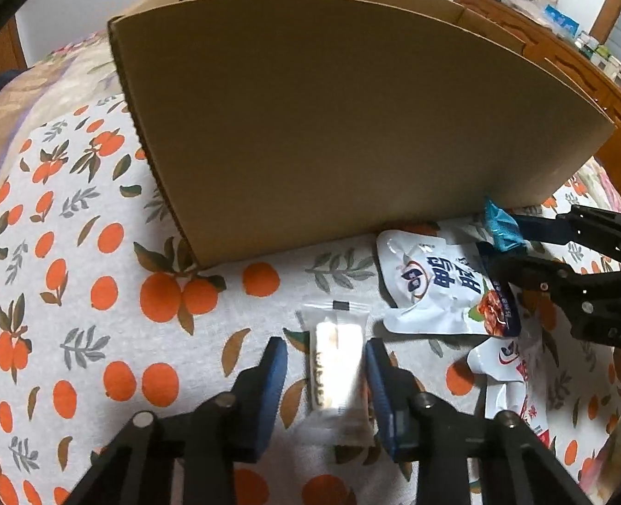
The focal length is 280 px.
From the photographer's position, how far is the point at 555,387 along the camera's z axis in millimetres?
125

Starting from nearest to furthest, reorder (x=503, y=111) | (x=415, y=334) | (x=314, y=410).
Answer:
(x=503, y=111) < (x=314, y=410) < (x=415, y=334)

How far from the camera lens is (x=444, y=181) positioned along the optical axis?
12.9 cm

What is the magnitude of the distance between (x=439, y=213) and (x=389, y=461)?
0.144m

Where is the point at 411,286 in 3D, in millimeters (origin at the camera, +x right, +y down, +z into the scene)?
(50, 16, 133)

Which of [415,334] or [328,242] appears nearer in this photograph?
[415,334]

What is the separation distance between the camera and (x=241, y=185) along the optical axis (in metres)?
0.096

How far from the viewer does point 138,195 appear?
0.531 feet

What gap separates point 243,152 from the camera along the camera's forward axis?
8.2cm

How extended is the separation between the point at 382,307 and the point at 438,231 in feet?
0.233

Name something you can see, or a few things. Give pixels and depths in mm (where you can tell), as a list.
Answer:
- white pouch (441, 285): 131 mm
- clear-wrapped white bar (337, 363)
- cloth (77, 254)
- tall cardboard box (331, 120): 79 mm

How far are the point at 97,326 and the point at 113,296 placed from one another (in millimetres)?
19

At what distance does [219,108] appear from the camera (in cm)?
6.5

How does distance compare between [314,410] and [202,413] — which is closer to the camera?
[202,413]

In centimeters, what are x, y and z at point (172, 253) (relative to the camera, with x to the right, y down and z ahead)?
(-7.7, -0.1, 14.5)

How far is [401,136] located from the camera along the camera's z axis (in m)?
0.093

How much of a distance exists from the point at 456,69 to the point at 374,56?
2.9cm

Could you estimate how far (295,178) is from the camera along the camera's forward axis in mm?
101
